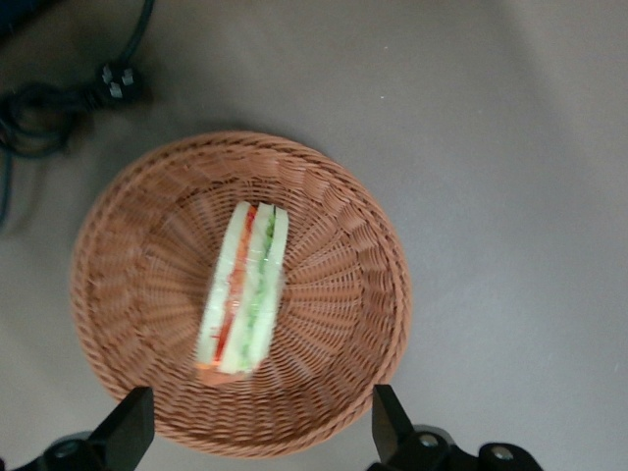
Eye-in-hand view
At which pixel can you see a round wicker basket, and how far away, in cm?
(335,195), 32 cm

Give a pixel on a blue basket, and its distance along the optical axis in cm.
no blue basket in view

